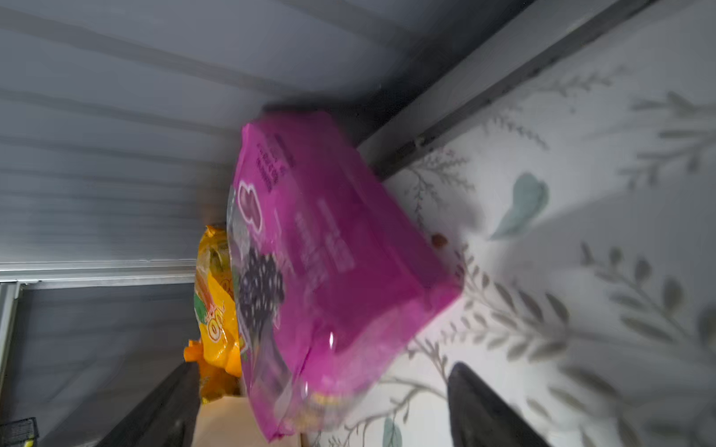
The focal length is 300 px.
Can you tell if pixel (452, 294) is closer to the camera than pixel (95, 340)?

Yes

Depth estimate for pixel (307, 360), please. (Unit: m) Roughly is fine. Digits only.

0.12

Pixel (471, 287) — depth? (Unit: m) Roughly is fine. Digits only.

0.13

